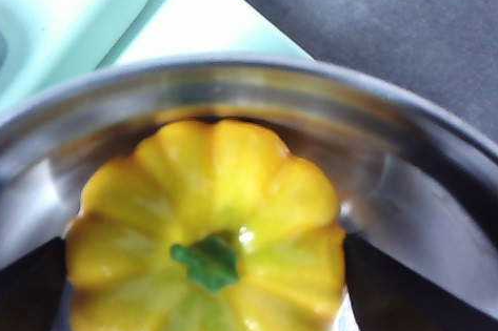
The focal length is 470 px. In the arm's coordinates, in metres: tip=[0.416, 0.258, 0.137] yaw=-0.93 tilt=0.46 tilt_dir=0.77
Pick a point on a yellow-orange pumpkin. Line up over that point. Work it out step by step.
Yellow-orange pumpkin: at (206, 255)
Where the gripper would land: (208, 252)
Offset right in the picture: about 0.000 m
Offset up in the picture: about 0.002 m
Picture right, in the arm's axes = (cos(yaw), sin(yaw)) = (cos(-0.93), sin(-0.93)) = (0.598, -0.802)
Picture up, in the arm's axes = (-sin(yaw), cos(yaw)) = (0.802, 0.598)
Move = offset right * picture right + offset up * picture up = 0.000 * (0.598, -0.802) + 0.002 * (0.802, 0.598) = (0.002, 0.001) m
Target = tip + move = (0.416, 0.258) + (0.002, 0.001) = (0.418, 0.259) m
Length of the move = sqrt(0.002^2 + 0.001^2) = 0.002 m
Lined up before the move (within 0.02 m)? 0.002 < 0.02, so yes
